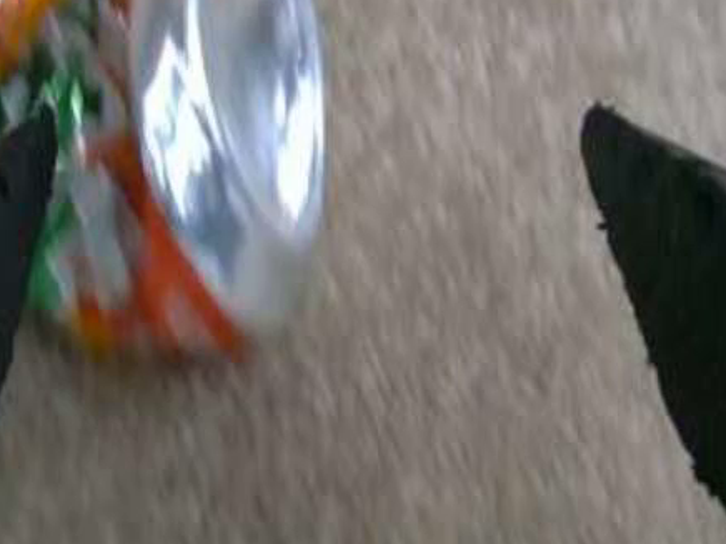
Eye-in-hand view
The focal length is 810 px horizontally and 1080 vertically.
Operator: Estimate how far from the lens the spot at pixel 185,135 is. Measure in centimeters.
Robot: 12.9cm
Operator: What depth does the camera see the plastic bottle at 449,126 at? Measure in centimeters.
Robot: I can't answer that: there isn't a plastic bottle in the photo.
Operator: I need the actual distance from the spot at pixel 139,103 to the spot at pixel 550,148, not the on-screen one. Measure in centimeters.
Robot: 10.1cm
Operator: Where in the image do you see the crushed can, and how far from the camera (in centimeters)?
Robot: 82,47, 13.0cm
